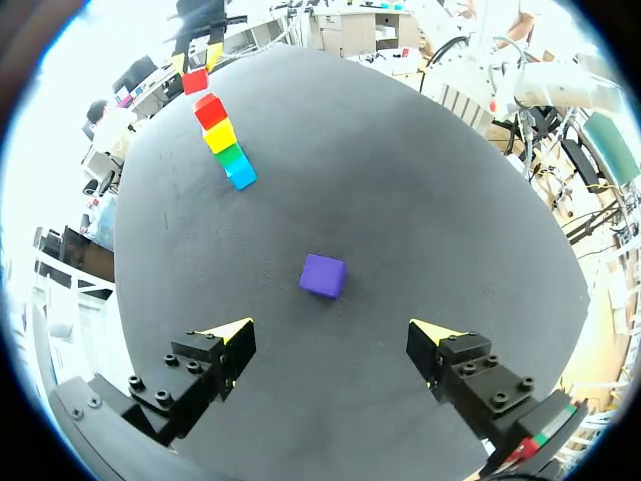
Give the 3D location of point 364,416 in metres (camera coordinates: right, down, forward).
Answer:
(0.032, 0.161, 0.149)

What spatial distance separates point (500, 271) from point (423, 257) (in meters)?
0.101

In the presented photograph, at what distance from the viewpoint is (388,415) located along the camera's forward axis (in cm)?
14.6

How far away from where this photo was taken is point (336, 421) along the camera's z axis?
15.0 centimetres

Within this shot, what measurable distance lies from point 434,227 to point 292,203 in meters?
0.159

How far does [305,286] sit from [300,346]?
0.062 meters

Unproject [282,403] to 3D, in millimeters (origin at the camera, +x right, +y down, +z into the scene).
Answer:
(-46, 155, 161)

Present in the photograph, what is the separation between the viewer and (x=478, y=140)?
0.805 ft

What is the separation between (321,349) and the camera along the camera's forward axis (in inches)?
7.02

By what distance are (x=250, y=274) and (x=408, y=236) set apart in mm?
169

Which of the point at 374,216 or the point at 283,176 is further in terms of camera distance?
the point at 283,176

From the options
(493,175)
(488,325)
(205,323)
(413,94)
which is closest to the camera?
(488,325)

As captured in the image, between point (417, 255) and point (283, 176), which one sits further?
point (283, 176)

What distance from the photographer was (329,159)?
0.830 feet

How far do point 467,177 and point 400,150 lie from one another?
0.319 ft

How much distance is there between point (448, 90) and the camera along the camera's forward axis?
0.442 m

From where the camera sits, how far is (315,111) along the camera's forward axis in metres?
0.296

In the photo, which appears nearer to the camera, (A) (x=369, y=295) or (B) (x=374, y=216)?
(A) (x=369, y=295)

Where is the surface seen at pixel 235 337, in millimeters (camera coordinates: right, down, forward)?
(-42, 41, 82)

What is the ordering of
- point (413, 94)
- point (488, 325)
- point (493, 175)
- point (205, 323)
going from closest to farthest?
point (488, 325) → point (205, 323) → point (493, 175) → point (413, 94)

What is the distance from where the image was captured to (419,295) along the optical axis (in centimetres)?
18.5

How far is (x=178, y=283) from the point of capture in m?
0.217

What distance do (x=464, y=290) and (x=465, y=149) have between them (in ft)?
0.673
